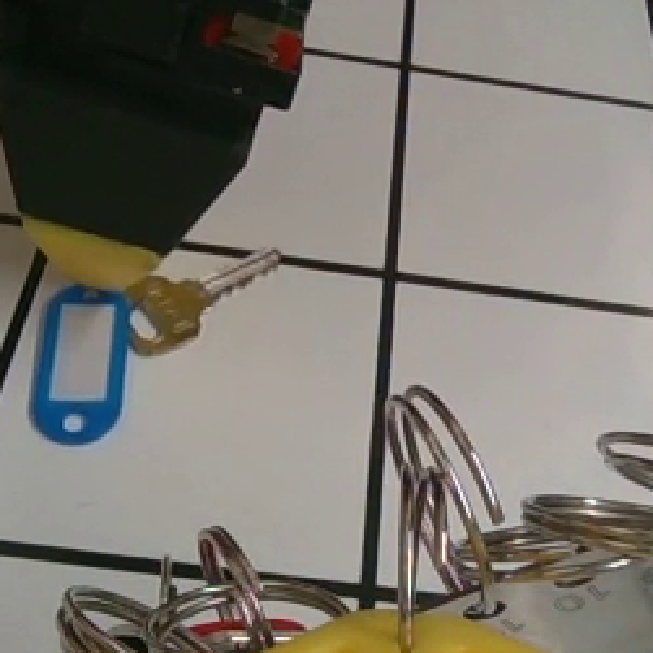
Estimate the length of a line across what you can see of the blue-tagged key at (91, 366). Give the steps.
Physical size ≈ 2.3 cm
Edge pixels: (37, 361), (125, 370)
Apparent size = √((125 - 37)² + (370 - 361)²) = 88 px
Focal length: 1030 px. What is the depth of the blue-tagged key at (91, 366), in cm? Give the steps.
Distance = focal length × physical size / apparent size = 1030 × 2.3 / 88 = 26.9 cm
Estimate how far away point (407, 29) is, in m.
0.39
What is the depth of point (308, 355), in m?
0.29
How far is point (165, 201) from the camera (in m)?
0.24
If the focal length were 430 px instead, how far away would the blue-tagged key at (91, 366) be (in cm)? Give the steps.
Distance = focal length × physical size / apparent size = 430 × 2.3 / 88 = 11.2 cm
